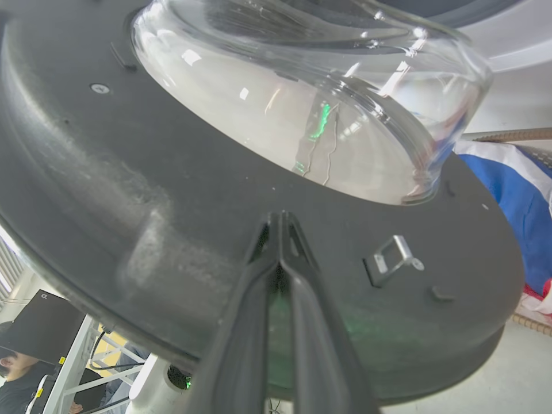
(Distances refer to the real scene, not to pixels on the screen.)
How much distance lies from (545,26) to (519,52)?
0.043m

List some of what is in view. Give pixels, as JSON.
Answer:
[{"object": "washing machine door", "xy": [109, 189]}]

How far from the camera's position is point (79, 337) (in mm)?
1148

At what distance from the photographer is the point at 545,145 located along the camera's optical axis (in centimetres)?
37.7

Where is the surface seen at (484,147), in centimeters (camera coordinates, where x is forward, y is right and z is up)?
(43.1, 32.0, 9.2)

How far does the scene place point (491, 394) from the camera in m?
0.470

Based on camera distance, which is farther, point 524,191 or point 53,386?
point 53,386

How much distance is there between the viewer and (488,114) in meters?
0.469

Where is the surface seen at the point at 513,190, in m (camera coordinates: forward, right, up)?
(0.410, 0.349, 0.025)

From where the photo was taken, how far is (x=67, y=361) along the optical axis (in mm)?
1055

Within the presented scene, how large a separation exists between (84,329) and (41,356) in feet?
0.554

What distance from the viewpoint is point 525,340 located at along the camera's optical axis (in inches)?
17.60

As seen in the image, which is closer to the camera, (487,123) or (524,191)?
(524,191)

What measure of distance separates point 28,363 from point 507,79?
185.5 cm

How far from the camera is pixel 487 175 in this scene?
0.436 metres

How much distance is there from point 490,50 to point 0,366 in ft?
6.427

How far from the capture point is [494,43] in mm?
331

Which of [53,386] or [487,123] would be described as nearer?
[487,123]
